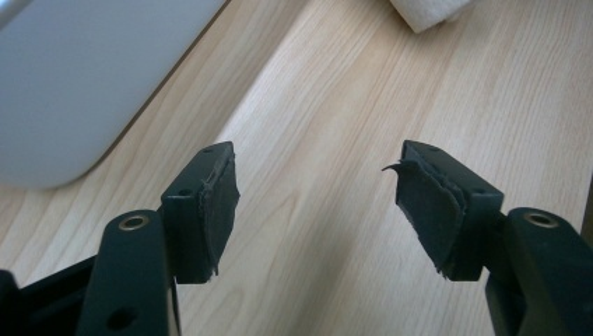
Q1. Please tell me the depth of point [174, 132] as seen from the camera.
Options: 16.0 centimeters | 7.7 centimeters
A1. 16.0 centimeters

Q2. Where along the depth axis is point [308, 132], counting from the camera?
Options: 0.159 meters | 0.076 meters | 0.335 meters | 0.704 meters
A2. 0.159 meters

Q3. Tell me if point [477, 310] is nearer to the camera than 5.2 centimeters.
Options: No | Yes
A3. No

